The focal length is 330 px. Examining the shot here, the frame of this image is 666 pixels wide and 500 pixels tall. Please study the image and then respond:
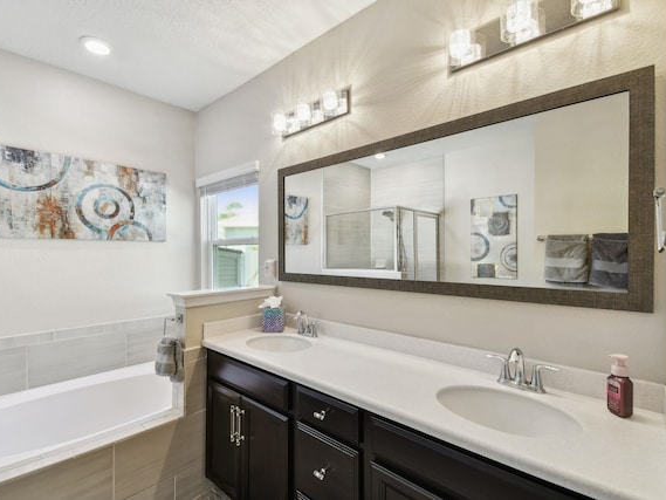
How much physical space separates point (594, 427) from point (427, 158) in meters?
1.16

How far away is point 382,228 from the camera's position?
5.73ft

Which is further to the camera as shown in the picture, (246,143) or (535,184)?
(246,143)

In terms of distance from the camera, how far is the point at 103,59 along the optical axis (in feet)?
7.10

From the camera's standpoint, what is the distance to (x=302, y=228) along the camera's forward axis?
212 centimetres

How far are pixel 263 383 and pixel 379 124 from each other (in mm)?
1415

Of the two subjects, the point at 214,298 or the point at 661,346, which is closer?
the point at 661,346

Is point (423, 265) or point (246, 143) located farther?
point (246, 143)

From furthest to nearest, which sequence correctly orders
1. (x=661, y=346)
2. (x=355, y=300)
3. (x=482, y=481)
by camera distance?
1. (x=355, y=300)
2. (x=661, y=346)
3. (x=482, y=481)

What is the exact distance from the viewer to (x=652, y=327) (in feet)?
3.47

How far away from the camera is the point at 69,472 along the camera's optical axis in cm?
140

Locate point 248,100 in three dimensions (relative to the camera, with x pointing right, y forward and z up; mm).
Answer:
(-655, 2502, 1155)

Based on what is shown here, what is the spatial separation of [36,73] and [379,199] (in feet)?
8.11

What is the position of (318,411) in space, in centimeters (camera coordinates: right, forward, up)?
(-6, 126, -62)

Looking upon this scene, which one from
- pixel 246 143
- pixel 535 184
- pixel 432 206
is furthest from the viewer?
pixel 246 143

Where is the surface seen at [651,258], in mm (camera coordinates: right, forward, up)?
(975, 1049, -25)

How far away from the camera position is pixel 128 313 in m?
2.56

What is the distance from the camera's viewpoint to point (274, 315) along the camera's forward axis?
2.01 meters

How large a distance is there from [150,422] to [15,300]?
50.9 inches

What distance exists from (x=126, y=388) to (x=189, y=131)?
220 centimetres

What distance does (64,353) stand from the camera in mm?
2214

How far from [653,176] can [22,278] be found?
3.23m

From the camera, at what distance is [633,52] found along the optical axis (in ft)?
3.61
